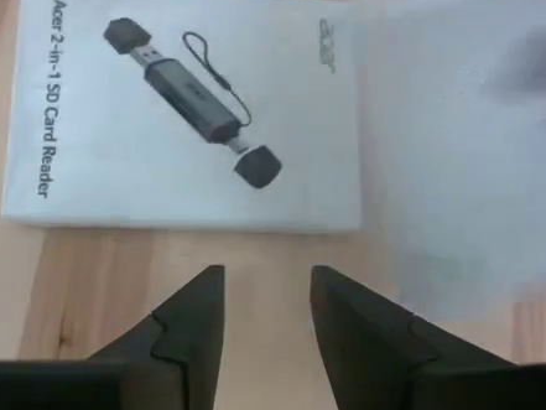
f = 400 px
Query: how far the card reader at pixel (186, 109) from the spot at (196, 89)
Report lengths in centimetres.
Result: around 0.8 cm
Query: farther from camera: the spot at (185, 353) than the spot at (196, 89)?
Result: no
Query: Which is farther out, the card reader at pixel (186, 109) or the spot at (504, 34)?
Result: the spot at (504, 34)
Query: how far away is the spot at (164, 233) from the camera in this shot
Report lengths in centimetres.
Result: around 14.0 cm
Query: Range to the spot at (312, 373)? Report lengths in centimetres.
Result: around 14.4 cm
